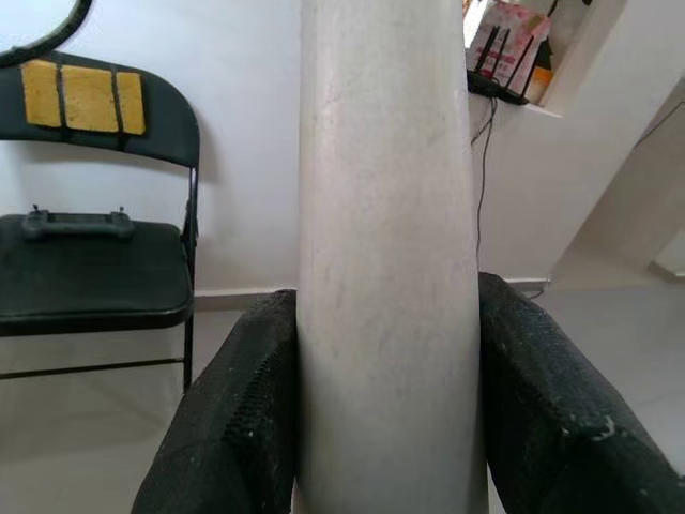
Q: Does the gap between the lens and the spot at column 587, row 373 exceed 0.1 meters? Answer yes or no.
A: No.
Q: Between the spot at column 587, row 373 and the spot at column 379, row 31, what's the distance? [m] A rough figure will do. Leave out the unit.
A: 0.07
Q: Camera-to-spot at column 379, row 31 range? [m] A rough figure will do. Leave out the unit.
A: 0.08
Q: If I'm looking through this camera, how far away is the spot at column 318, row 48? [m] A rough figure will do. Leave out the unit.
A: 0.08
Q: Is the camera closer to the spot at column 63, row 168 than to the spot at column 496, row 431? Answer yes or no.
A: No.
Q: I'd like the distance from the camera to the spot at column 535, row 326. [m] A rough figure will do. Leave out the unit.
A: 0.07
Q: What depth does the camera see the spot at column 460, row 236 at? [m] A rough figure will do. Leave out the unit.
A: 0.08
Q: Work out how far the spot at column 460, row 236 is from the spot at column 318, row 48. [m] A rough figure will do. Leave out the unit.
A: 0.05
